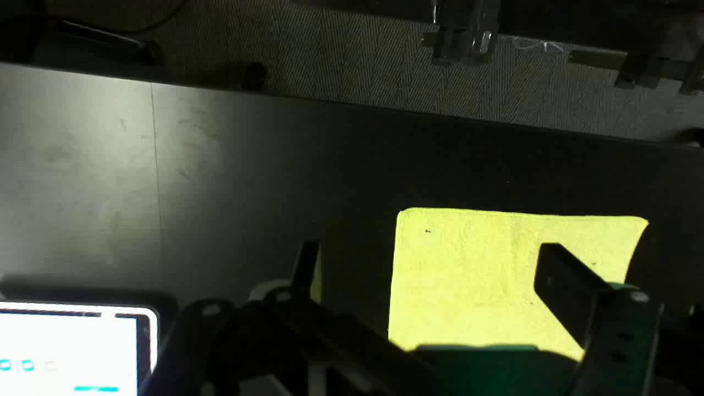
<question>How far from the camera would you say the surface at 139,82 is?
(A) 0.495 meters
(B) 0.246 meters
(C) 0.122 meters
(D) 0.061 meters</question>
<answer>A</answer>
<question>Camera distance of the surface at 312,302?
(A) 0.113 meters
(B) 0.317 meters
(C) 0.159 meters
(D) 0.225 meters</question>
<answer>A</answer>
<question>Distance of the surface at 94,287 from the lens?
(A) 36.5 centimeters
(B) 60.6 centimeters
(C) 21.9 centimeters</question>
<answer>B</answer>
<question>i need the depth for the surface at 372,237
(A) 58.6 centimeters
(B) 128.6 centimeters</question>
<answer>A</answer>
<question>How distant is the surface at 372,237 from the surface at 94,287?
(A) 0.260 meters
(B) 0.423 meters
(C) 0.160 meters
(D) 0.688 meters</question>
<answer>B</answer>
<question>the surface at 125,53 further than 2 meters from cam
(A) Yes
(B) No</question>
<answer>B</answer>
